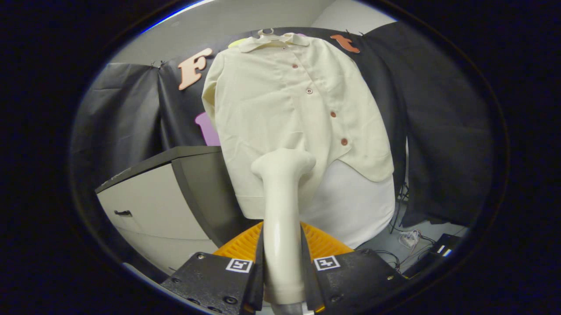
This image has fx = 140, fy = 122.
How far does the camera sit from the point at (x=345, y=140), in cm?

About 30.6 cm

How far does the camera sit from the point at (x=333, y=72), in cm?

About 30.1 cm

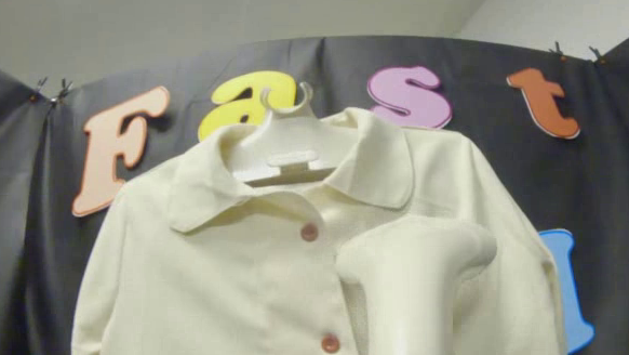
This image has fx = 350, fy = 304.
How far does the camera sit from the point at (x=294, y=217), in cm?

About 29.4 cm

How far does the camera sit from the point at (x=470, y=65), in cm?

About 89.2 cm

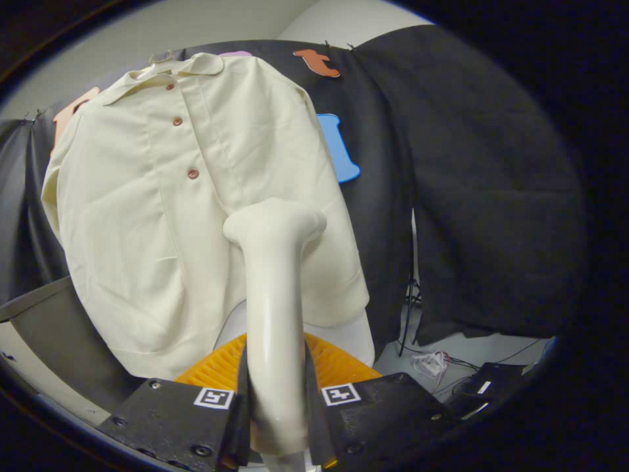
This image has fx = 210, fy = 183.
How far does the camera sit from the point at (x=171, y=214), in cm?

About 21.0 cm

How far does the camera sit from the point at (x=171, y=242), in cm?

About 20.8 cm

